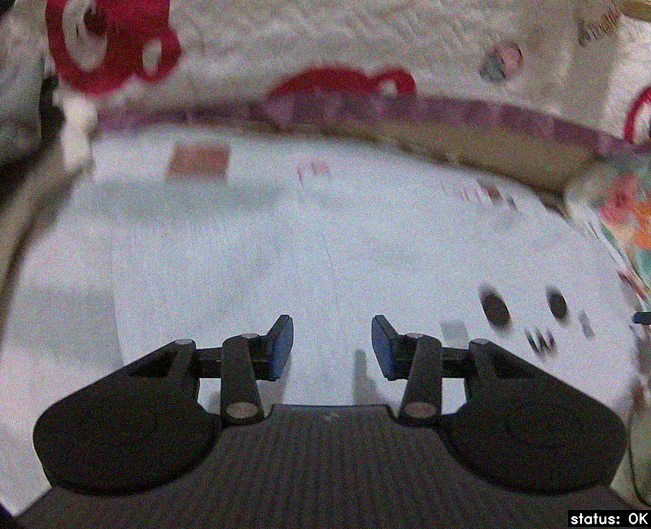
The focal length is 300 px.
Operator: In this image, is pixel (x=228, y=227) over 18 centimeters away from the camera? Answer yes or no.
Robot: yes
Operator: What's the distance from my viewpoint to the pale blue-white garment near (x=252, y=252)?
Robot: Close to 24.2 centimeters.
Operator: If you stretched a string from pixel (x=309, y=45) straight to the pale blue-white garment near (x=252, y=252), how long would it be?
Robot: My estimate is 25.0 centimeters.
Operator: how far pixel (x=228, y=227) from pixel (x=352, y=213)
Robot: Best guess: 11.8 centimeters.
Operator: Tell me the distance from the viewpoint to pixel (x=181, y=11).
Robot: It's 22.6 centimeters away.
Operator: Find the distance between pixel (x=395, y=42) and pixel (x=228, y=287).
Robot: They're about 33.4 centimeters apart.
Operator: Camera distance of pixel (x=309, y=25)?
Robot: It's 27.4 centimeters away.
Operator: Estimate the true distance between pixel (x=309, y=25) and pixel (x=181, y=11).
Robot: Estimated: 15.0 centimeters.
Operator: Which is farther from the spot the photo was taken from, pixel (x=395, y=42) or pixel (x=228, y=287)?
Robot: Pixel (x=395, y=42) is farther.
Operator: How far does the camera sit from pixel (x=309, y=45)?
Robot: It's 29.5 centimeters away.
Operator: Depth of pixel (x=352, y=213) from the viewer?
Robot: 29.3 centimeters or so.
